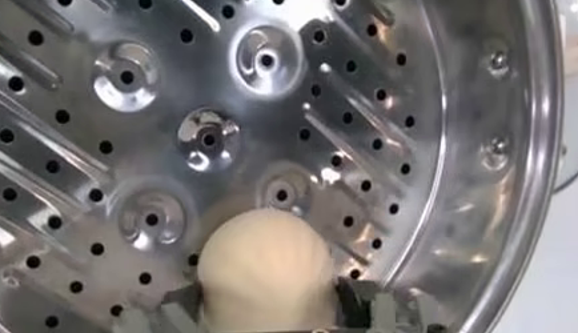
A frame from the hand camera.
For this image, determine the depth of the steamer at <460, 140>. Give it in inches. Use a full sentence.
The steamer at <460, 140> sits 9.9in from the camera.

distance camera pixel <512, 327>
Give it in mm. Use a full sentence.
From the lens, pixel <512, 327> is about 503mm away.

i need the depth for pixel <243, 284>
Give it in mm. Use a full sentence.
The depth of pixel <243, 284> is 223mm.

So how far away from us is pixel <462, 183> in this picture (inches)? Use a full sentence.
Along the camera's viewing axis, pixel <462, 183> is 9.8in out.

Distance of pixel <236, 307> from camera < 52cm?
yes

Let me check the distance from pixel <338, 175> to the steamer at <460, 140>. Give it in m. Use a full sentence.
Taking depth into account, pixel <338, 175> and the steamer at <460, 140> are 0.069m apart.

